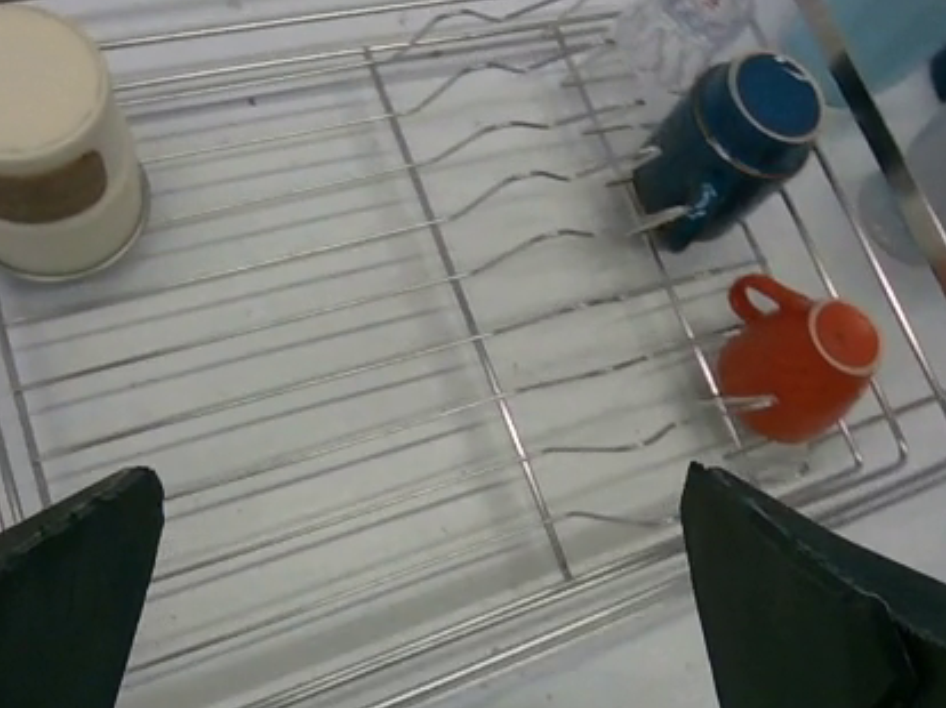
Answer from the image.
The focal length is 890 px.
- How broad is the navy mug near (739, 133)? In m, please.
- Looks like 0.059 m.
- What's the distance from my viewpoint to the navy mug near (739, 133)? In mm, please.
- That's 391 mm.
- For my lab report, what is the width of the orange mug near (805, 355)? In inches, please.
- Around 2.6 in across.
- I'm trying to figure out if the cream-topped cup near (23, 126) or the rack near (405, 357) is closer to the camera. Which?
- The cream-topped cup is in front.
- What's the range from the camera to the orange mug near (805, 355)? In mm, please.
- The camera is 391 mm from the orange mug near (805, 355).
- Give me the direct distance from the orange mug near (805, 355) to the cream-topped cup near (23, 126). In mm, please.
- Just about 320 mm.
